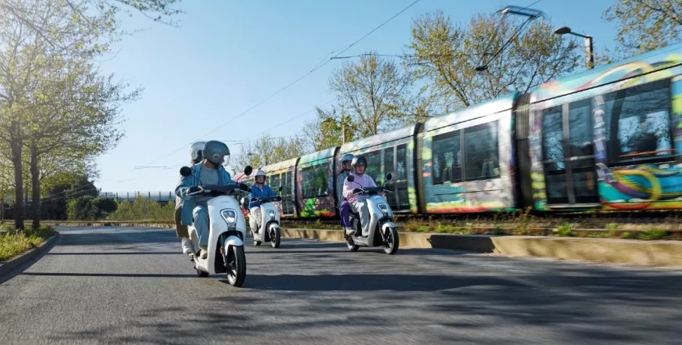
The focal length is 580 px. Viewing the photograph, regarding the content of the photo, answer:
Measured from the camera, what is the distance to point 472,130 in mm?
12734

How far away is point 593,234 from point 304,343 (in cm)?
562

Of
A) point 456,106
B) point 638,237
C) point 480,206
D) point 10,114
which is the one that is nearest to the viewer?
point 638,237

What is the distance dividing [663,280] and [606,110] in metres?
4.94

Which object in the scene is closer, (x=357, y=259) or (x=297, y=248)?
(x=357, y=259)

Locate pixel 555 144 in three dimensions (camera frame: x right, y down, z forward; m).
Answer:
(3.89, -0.51, 10.48)

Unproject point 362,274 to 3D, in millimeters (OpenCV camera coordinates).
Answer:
(244, 1159, 6602)

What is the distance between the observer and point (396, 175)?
1558 cm

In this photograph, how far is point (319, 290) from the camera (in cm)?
554

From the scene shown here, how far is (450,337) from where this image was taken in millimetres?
3480

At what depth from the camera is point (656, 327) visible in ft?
11.3

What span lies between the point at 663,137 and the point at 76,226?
5636cm

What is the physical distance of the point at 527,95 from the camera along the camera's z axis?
11.4 meters

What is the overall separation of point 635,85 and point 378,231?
4.56 meters

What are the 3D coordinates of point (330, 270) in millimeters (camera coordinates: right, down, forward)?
(-126, 1219, 7207)

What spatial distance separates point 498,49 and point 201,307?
27.7 m

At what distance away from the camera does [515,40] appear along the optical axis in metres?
29.7

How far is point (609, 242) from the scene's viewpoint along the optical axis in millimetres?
6707

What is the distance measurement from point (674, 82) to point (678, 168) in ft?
4.05

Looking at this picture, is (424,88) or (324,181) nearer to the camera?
(324,181)

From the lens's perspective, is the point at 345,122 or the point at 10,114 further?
the point at 345,122

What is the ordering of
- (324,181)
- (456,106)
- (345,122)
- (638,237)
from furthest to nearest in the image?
(345,122) > (456,106) > (324,181) > (638,237)

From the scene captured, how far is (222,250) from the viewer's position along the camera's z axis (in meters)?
6.00
